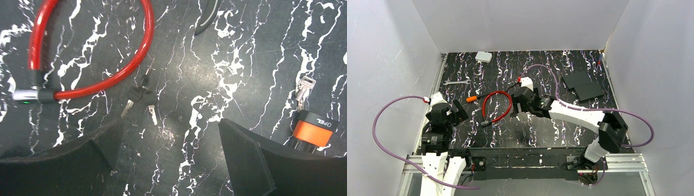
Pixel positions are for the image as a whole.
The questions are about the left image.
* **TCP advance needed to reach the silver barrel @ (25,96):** 9 centimetres
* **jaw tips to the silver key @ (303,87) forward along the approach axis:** 9 centimetres
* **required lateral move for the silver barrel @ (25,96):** left
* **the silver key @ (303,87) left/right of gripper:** right
